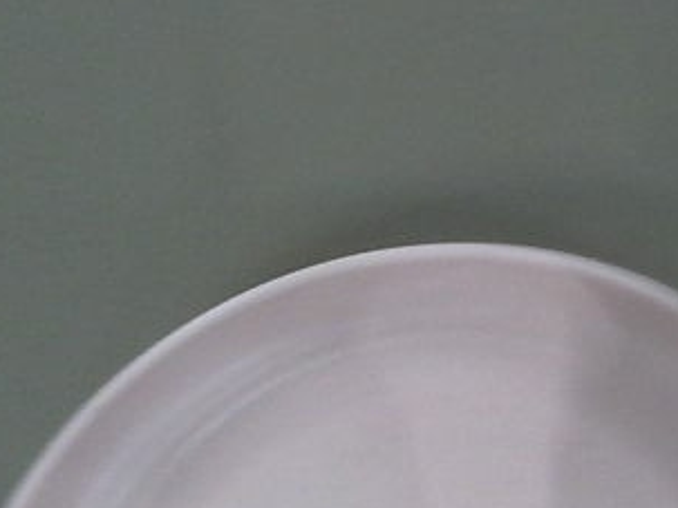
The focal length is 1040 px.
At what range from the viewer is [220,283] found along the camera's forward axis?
22.8 cm

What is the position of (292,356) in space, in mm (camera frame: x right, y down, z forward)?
(-9, 20, 207)

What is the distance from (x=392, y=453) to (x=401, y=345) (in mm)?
25

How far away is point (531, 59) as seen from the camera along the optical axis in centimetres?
22.2

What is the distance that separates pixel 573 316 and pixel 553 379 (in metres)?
0.017

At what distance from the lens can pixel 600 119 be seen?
0.726 feet

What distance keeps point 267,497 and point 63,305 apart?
0.060 meters

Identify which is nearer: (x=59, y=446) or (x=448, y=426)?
(x=59, y=446)

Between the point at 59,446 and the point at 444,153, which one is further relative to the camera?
the point at 444,153

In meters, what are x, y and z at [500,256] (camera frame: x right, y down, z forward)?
(0.031, 0.000, 0.195)

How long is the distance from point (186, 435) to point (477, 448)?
6.0 centimetres

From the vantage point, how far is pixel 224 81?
8.96 inches

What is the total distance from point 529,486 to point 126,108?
11.9cm

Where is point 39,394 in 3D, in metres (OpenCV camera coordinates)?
(-0.064, 0.030, 0.232)

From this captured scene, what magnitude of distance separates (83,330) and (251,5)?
7.9 cm

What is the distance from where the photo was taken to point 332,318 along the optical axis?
20.3 centimetres

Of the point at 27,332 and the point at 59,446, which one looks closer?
the point at 59,446

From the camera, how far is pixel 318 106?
0.226m

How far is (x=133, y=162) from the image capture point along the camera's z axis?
0.230 meters

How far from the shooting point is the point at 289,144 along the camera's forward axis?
0.744 feet

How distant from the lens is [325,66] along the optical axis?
0.741 ft
